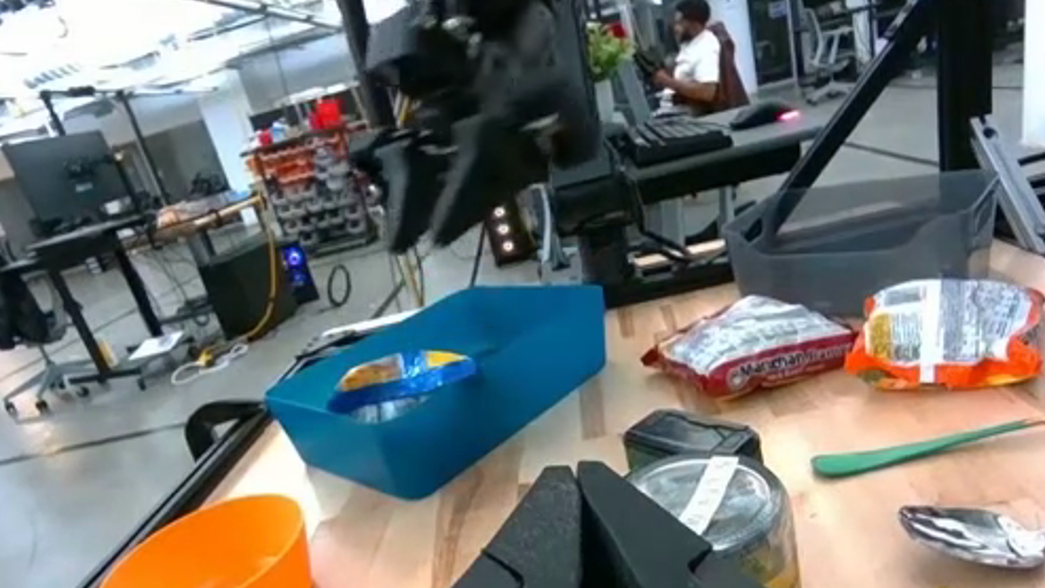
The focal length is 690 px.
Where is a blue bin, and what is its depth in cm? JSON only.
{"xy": [466, 426], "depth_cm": 49.4}
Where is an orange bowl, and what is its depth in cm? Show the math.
Position in the image: (227, 563)
Opposite edges: (109, 573), (307, 563)
Span in the image = sqrt((307 - 109)^2 + (573 - 563)^2) = 198 px
Actual span: about 11.8 cm
Distance = focal length * actual span / span in the image = 690 * 11.8 / 198 = 41.1 cm
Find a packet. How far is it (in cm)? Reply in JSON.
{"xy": [950, 326], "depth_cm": 43.1}
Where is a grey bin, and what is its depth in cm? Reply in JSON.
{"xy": [878, 214], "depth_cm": 64.9}
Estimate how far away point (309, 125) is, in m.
4.778
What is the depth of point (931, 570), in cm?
30.2
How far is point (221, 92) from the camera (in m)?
4.633
